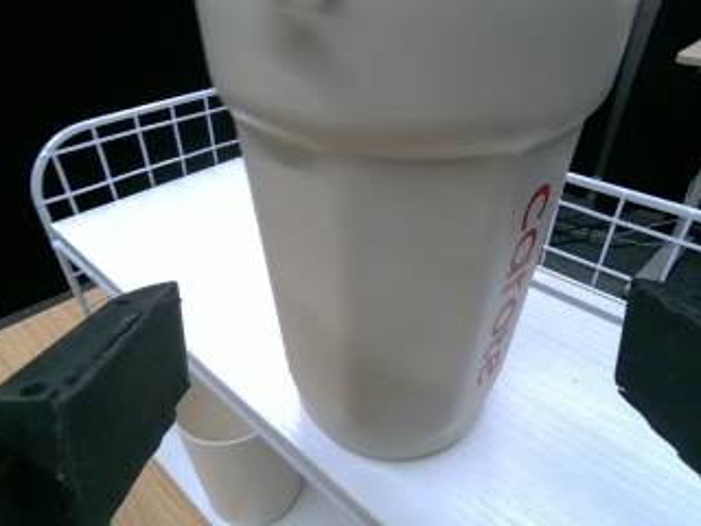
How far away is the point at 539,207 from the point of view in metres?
0.106

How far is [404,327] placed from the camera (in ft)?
0.368

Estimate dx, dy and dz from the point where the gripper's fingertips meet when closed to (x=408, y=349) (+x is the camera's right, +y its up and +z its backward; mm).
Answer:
(3, -15, -4)

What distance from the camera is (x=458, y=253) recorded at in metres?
0.100

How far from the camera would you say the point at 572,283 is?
0.749 ft

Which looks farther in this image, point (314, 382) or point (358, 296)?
point (314, 382)

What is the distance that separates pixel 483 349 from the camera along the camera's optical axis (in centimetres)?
12.7

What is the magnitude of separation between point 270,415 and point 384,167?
113 millimetres

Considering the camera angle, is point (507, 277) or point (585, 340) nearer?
point (507, 277)

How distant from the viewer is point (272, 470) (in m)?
0.283

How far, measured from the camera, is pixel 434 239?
3.83 inches

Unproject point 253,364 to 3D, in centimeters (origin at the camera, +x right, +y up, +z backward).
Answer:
(-3.8, -4.0, -18.8)

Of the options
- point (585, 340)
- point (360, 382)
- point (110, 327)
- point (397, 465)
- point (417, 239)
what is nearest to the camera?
point (110, 327)

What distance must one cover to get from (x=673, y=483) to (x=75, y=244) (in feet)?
0.950

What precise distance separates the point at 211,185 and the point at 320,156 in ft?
0.800

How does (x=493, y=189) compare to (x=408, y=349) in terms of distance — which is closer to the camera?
(x=493, y=189)

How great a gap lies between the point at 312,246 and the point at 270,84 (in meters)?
0.036

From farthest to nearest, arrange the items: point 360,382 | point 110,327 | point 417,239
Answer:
point 360,382
point 417,239
point 110,327

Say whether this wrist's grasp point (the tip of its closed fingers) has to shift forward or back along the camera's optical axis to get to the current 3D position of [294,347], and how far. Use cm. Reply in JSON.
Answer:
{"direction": "forward", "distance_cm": 2.9}

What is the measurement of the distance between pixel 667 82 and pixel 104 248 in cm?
194.5

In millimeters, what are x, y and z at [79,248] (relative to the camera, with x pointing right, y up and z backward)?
(-147, 8, -261)

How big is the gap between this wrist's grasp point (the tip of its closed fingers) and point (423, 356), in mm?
19

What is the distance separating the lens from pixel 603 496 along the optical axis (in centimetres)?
14.2

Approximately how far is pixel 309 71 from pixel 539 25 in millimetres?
38

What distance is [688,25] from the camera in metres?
1.521

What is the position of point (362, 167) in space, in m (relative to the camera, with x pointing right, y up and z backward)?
(0.002, 0.018, -0.089)

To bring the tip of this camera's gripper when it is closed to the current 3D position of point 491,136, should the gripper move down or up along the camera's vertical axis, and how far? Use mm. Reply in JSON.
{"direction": "up", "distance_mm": 29}
